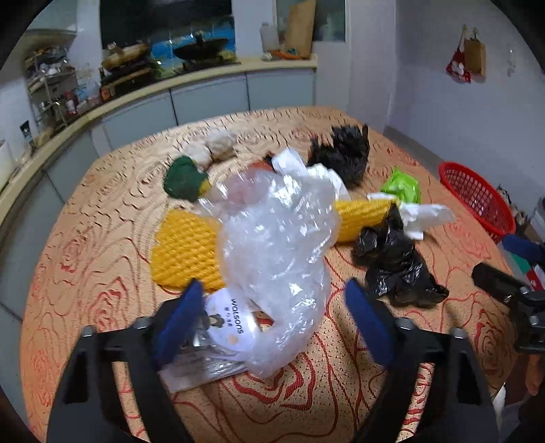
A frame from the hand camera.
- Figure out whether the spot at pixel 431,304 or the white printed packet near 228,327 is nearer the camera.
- The white printed packet near 228,327.
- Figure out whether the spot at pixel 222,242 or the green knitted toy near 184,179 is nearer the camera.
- The spot at pixel 222,242.
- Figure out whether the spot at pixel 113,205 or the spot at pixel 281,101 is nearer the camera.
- The spot at pixel 113,205.
